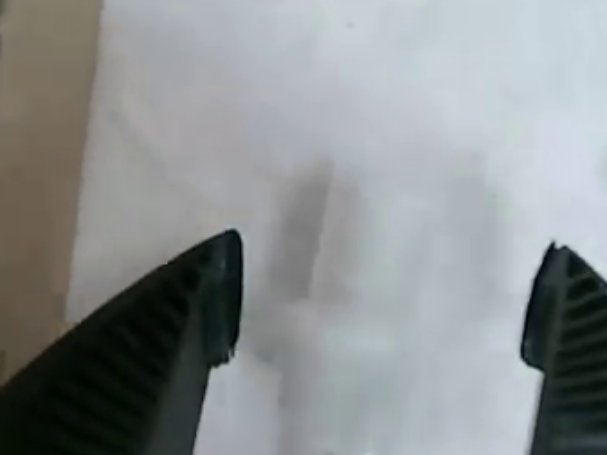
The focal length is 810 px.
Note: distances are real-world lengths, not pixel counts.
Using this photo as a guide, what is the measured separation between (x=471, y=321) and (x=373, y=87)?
46mm

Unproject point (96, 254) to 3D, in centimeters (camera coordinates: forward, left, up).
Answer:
(14.7, 3.7, -0.5)

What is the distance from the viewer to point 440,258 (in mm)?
146

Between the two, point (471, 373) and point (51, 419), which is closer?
point (51, 419)

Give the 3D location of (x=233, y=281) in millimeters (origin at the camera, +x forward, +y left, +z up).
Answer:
(130, 11, -9)

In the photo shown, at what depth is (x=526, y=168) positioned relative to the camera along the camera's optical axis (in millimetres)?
142

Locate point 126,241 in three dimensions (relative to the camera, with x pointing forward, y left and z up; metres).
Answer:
(0.147, 0.032, -0.003)

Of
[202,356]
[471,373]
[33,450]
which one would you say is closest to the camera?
[33,450]

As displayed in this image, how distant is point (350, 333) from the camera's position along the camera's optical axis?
5.86 inches

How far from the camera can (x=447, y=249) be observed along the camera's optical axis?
5.73 inches

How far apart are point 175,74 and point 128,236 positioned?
3.0 cm

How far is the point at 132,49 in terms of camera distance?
13.9 cm

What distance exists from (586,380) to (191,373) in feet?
0.174

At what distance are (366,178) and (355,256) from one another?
14 millimetres

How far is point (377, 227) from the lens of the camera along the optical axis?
144mm

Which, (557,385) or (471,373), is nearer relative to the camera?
(557,385)

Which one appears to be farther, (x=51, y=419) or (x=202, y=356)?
(x=202, y=356)

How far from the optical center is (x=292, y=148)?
0.466ft

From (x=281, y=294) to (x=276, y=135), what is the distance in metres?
0.029

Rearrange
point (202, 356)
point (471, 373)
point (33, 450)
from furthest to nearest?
point (471, 373)
point (202, 356)
point (33, 450)

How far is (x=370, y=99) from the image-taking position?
14.0 centimetres

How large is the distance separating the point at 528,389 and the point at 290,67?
0.242 ft

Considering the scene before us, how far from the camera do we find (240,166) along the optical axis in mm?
143
